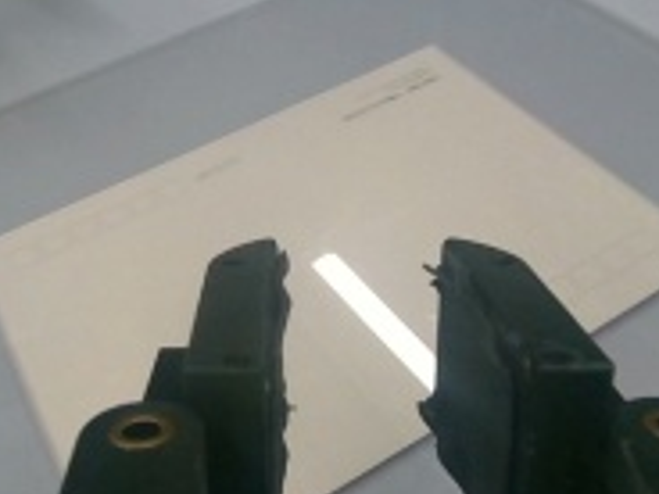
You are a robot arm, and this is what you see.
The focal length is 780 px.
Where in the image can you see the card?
(342,202)
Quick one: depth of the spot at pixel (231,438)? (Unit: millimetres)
I'd say 73 mm.
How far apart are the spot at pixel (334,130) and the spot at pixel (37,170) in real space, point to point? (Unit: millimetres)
105 mm or so.
